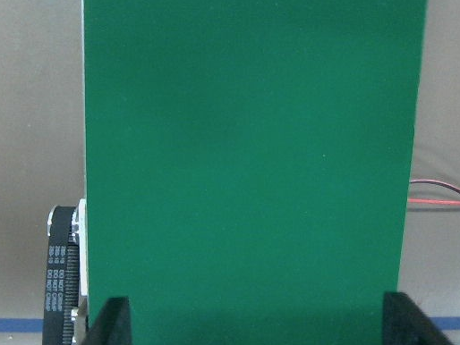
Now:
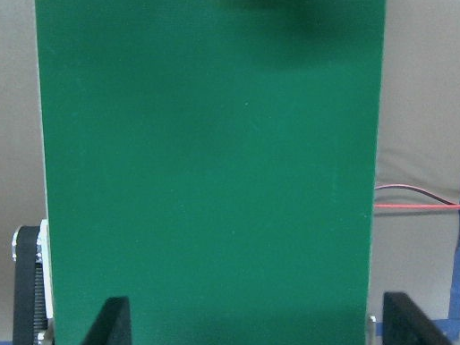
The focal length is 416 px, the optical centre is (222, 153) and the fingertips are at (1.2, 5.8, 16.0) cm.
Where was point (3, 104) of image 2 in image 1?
[40, 87]
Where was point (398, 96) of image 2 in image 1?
[430, 92]
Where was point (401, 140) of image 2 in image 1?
[430, 136]
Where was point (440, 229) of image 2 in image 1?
out of view
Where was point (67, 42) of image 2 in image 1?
[110, 34]
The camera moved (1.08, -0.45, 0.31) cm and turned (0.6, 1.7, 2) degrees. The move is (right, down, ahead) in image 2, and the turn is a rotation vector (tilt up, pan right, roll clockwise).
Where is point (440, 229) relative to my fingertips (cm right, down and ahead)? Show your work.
Same point in image 1: out of view, so can't triangulate
Depth ≈ 28.0 cm
Right of the camera = (x - centre x) × depth / focal length = (440 - 222) × 28.0 / 416 = 14.7 cm
Down from the camera = (y - centre y) × depth / focal length = (229 - 153) × 28.0 / 416 = 5.1 cm
Offset = (right, down, depth) - fingertips = (14.7, 5.1, 28.0) - (1.2, 5.8, 16.0) = (13.5, -0.7, 12.0) cm
Is that point where the fingertips would close? no
